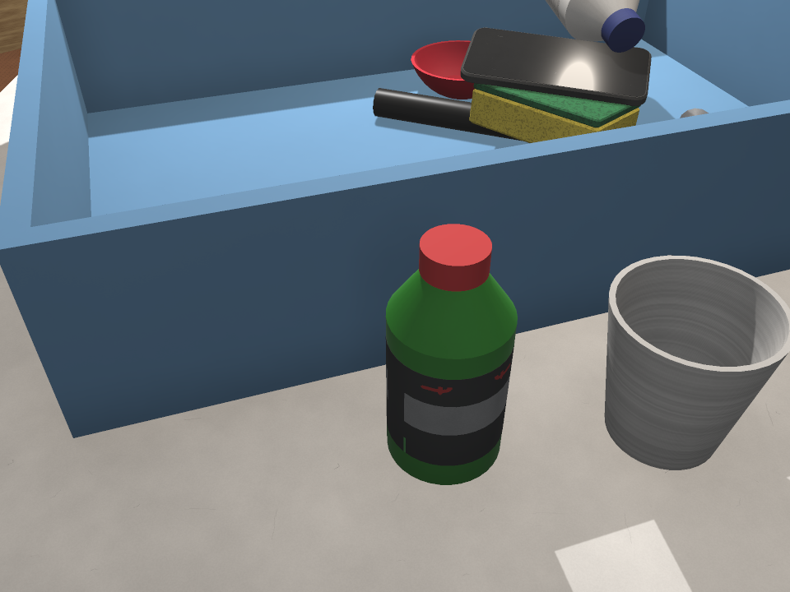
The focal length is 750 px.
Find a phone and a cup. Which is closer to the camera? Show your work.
Phone: pixel (557, 67), depth ~ 57.3 cm
Cup: pixel (695, 326), depth ~ 38.5 cm
Comparison: 38.5 < 57.3
Closer to the camera: cup
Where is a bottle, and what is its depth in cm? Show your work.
Location: (448, 359)
Edges: (386, 354), (513, 354)
Apparent size = 513 - 386 = 127 px
Physical size ~ 5.6 cm
Distance from the camera = focal length * physical size / apparent size = 750 * 5.6 / 127 = 33.1 cm
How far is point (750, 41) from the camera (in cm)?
66.4
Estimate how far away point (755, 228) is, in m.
0.460
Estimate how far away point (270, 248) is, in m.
0.354
